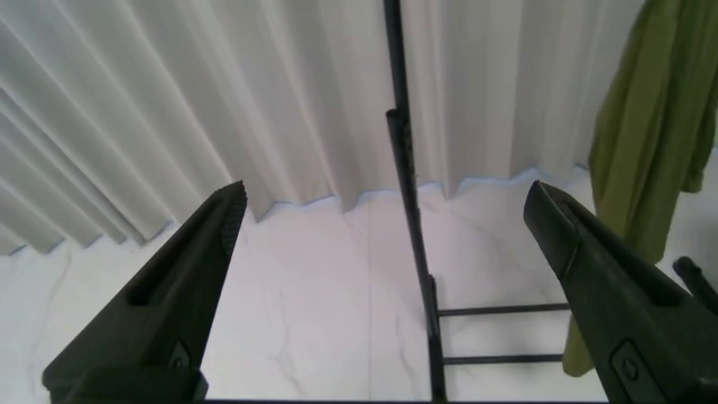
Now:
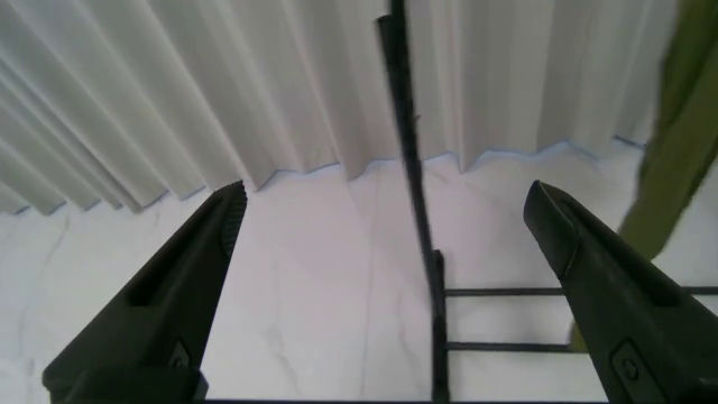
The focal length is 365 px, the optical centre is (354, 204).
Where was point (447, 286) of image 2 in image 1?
[439, 307]
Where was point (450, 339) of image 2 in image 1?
[445, 355]
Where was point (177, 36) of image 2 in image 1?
[186, 88]
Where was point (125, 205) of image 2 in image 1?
[129, 238]
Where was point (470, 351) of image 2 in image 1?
[464, 365]
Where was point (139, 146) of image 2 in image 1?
[144, 185]
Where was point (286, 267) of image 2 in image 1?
[291, 295]
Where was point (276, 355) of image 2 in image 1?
[289, 378]
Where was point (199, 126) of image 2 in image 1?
[202, 165]
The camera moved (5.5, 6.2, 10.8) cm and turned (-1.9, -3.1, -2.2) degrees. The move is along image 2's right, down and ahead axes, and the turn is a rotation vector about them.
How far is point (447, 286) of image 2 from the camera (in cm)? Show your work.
In image 1: (439, 307)
Lens distortion: small
With the camera's turn undone = (439, 307) rotated by (1.9, 3.1, 2.2) degrees = (455, 299)
Parallax in y = 299 - 286 = 13 px
Pixels from centre = 299 - 204 = 95 px
Depth = (focal length * move down - pixels from centre * move ahead) / parallax = (365 * 6.2 - 95 * 10.8) / 13 = (2263 - 1026) / 13 = 1237 / 13 = 95.2 cm
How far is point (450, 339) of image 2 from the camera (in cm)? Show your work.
In image 1: (445, 355)
Lens distortion: small
With the camera's turn undone = (445, 355) rotated by (1.9, 3.1, 2.2) degrees = (459, 347)
Parallax in x = 459 - 450 = 9 px, too small to triangulate
Estimated depth ≈ 86.1 cm
